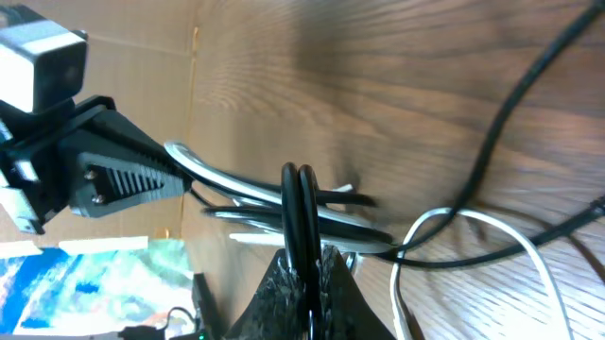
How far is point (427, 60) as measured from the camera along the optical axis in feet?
0.581

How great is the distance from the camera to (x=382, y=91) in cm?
20.9

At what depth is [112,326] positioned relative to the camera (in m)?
1.008

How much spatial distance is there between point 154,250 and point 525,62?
1103 millimetres

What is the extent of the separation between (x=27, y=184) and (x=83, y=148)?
0.037 metres

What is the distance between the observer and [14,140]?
183 mm

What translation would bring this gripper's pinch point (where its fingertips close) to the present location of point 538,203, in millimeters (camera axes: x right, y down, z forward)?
(99, -20, 31)

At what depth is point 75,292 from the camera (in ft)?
3.055

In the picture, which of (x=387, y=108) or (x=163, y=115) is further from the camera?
(x=163, y=115)

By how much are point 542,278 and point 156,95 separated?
975mm

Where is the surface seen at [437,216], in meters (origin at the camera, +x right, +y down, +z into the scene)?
(0.076, 0.026, 0.168)

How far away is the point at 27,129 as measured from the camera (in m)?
0.190

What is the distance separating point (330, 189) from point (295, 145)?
7.7 centimetres

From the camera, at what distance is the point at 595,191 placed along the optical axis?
0.363ft

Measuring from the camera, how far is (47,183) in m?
0.193

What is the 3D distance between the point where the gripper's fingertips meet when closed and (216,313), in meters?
0.555

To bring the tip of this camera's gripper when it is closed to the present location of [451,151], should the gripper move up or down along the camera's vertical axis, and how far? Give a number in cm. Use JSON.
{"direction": "up", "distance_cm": 4.4}

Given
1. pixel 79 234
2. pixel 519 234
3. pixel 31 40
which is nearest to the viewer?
pixel 519 234

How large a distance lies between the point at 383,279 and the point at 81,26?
0.968 metres

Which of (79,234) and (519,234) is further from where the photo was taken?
(79,234)

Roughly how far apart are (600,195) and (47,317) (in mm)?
1254

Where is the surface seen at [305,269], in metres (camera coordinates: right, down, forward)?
(0.002, 0.027, 0.083)

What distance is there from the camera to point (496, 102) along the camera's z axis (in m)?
0.142

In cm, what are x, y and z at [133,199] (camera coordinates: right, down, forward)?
(-11.7, 2.2, 21.6)

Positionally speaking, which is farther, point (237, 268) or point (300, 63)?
point (237, 268)

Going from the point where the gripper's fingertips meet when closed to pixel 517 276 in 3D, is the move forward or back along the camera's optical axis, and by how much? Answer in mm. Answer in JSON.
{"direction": "forward", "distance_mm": 37}

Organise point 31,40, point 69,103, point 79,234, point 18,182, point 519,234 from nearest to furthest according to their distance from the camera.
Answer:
1. point 519,234
2. point 31,40
3. point 18,182
4. point 69,103
5. point 79,234
